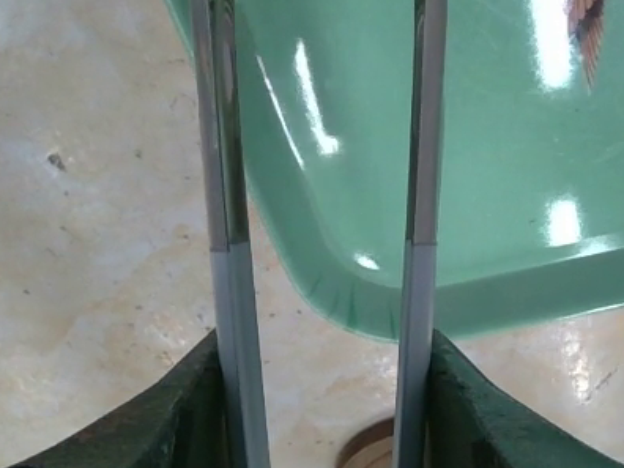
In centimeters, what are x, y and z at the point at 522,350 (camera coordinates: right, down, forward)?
(8.2, 4.5, 26.1)

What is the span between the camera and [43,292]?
0.246 metres

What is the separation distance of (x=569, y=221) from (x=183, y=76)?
128mm

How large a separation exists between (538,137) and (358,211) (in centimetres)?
5.9

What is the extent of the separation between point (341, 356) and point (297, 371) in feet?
0.063

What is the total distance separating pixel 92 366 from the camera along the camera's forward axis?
27.1 cm

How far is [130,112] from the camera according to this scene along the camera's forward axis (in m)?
0.201

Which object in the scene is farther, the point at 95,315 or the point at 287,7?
the point at 95,315

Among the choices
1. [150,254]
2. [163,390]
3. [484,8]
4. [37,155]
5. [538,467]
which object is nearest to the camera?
[538,467]

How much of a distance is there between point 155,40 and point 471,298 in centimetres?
13.0

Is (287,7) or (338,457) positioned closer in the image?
(287,7)

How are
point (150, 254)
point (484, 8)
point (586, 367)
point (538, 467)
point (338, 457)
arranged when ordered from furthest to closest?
point (338, 457)
point (586, 367)
point (150, 254)
point (484, 8)
point (538, 467)

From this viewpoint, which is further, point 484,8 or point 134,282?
point 134,282

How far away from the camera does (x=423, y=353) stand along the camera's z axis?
0.122 meters

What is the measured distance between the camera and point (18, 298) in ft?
0.815

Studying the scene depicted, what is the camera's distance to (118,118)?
20.2 cm

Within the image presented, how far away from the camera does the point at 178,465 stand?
0.275 ft

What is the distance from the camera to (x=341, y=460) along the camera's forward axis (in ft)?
0.996

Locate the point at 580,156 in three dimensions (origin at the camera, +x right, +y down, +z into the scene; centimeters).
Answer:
(8.1, -2.3, 20.2)

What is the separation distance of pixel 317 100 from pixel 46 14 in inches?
2.95

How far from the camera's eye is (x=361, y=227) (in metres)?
0.222

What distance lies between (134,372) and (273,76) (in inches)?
5.59

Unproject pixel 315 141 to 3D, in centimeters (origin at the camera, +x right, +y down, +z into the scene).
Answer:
(0.1, -2.7, 20.2)
